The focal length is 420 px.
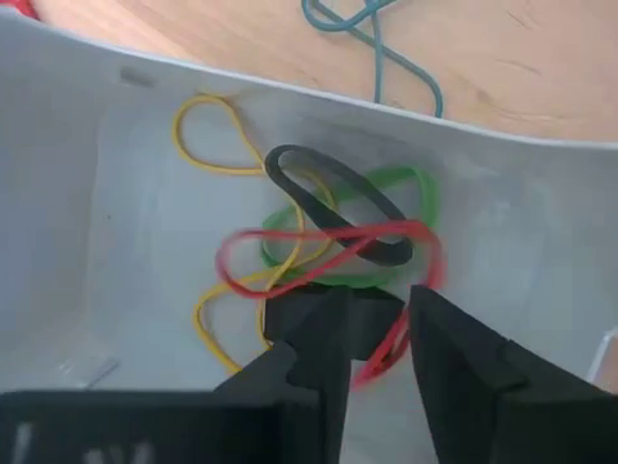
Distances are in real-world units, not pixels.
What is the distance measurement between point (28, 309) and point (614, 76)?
8.87 inches

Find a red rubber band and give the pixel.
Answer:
(321, 251)

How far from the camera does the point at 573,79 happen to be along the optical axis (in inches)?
5.29

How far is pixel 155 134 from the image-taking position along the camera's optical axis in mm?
173

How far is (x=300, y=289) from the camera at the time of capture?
0.544ft

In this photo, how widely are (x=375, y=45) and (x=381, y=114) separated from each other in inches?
2.18

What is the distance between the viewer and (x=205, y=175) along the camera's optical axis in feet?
0.56

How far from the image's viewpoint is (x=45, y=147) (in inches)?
5.89

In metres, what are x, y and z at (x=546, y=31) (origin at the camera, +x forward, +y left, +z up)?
(0.133, -0.080, 0.068)

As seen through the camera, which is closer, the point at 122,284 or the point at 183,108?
the point at 183,108

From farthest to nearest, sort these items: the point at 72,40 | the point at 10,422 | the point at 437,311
the point at 72,40, the point at 437,311, the point at 10,422

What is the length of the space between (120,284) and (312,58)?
0.13 meters

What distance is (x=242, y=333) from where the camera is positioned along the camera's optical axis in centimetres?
18.0

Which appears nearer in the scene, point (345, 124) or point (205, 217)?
point (345, 124)

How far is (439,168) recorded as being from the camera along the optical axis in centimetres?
15.0

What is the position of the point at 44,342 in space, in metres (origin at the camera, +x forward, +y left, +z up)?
(0.176, 0.105, -0.044)

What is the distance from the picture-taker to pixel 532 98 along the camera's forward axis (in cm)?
13.8

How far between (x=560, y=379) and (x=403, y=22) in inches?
5.04
